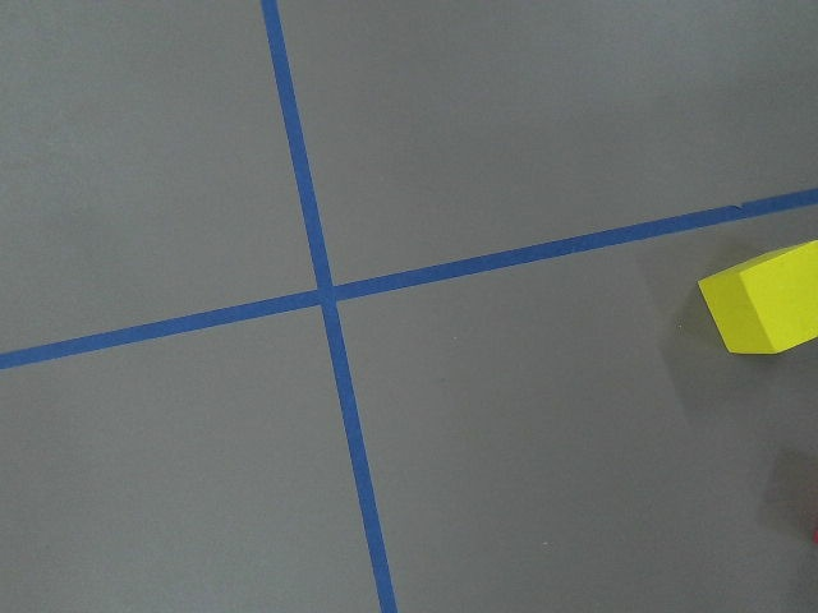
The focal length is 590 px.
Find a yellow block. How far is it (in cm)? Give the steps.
Pixel: (762, 300)
Edge pixels: (756, 258), (791, 346)
Span in the image = sqrt((791 - 756)^2 + (346 - 258)^2) = 95 px
Physical span: about 5.2 cm
Distance = focal length * physical span / span in the image = 590 * 5.2 / 95 = 32.3 cm
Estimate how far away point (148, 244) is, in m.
0.38
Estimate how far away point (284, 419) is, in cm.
37.7
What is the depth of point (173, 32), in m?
0.39
